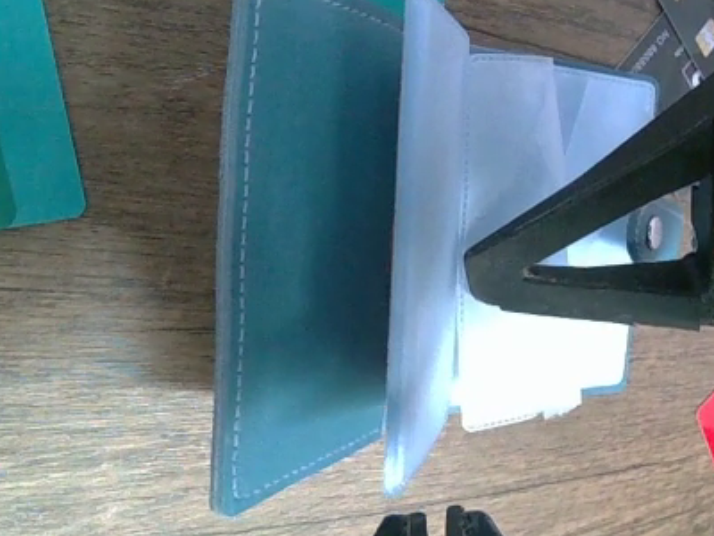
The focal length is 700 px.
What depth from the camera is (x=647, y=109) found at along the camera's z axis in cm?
20.6

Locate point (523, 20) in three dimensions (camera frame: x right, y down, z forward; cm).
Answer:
(4.8, -7.1, 19.9)

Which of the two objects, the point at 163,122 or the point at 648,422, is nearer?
the point at 163,122

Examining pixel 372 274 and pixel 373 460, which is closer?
pixel 372 274

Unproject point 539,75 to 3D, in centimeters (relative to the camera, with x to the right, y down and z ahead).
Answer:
(4.7, -4.9, 17.9)

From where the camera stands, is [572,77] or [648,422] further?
[648,422]

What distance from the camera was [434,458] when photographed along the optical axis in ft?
0.676

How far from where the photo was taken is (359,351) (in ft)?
0.541

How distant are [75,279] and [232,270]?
0.048m

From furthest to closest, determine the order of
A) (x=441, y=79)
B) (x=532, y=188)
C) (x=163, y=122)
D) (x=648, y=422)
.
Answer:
(x=648, y=422), (x=532, y=188), (x=163, y=122), (x=441, y=79)

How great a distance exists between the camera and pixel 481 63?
17.2 centimetres

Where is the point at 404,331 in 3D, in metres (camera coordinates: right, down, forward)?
(0.009, 0.012, 0.130)

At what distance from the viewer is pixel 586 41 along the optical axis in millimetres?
209

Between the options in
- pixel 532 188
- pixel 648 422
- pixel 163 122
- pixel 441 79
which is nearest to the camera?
pixel 441 79

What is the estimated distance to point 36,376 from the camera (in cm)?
15.8

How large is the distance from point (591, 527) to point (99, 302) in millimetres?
182

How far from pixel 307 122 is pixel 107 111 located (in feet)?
0.155

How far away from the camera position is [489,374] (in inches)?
7.29

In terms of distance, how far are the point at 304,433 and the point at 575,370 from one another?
90 mm

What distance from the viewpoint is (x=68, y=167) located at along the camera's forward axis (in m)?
0.155

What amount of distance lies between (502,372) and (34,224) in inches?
4.63

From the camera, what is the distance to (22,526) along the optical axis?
0.161 m
